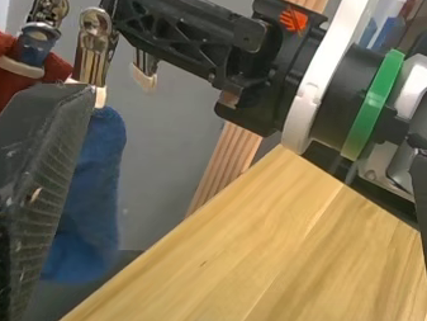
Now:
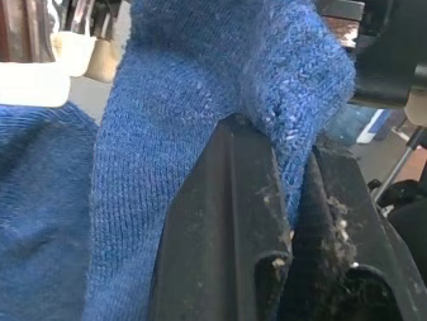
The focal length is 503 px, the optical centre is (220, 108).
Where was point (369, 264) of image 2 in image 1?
on the gripper
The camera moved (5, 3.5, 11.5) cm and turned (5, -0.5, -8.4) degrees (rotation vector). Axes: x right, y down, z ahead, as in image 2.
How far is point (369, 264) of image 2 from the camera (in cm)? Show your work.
In image 1: it moves with the camera, so can't triangulate
Depth by eye ≈ 6.1 cm
